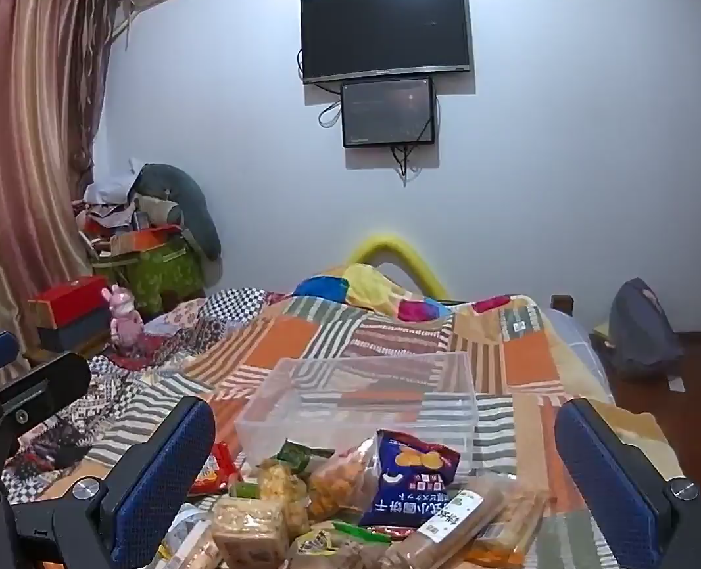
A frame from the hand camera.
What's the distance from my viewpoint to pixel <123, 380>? roughly 90.5 centimeters
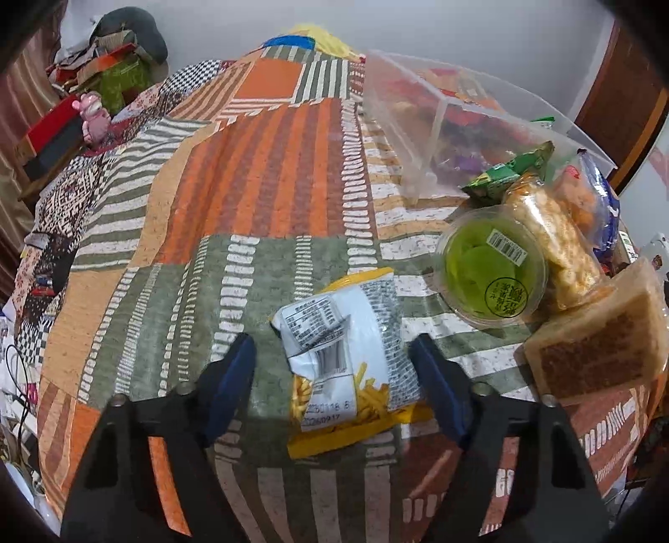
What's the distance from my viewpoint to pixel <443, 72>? roughly 19.2 centimeters
